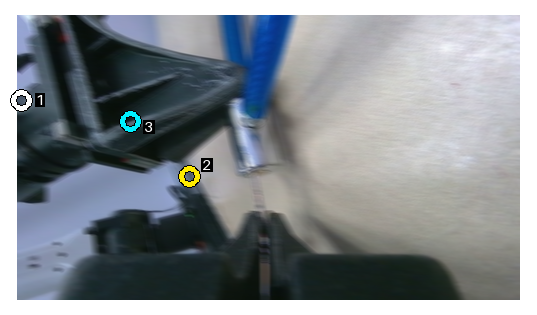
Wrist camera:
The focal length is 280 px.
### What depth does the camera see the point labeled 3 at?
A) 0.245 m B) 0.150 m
B)

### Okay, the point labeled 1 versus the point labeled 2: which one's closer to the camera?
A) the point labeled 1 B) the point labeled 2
A)

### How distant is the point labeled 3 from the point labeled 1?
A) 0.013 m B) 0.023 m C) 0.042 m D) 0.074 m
D)

